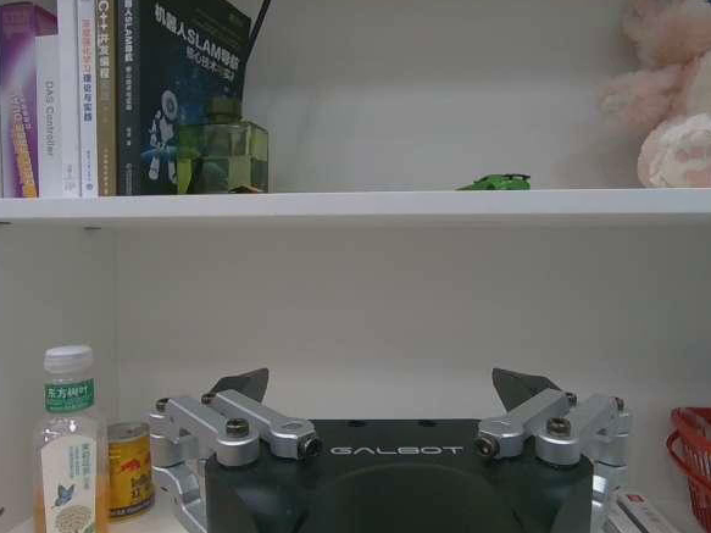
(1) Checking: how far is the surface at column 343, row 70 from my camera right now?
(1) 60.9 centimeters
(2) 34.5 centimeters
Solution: 1
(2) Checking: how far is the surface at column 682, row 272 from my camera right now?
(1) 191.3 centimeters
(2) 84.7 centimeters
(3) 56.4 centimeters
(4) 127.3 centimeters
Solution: 3
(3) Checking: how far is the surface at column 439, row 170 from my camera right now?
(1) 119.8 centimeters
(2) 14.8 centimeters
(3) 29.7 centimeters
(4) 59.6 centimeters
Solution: 4
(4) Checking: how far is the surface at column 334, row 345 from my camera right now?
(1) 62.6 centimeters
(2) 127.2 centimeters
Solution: 1
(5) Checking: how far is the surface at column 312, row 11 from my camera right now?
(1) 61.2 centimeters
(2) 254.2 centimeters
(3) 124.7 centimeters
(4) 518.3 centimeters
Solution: 1
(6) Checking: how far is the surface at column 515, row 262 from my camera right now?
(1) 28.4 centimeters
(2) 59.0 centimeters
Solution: 2
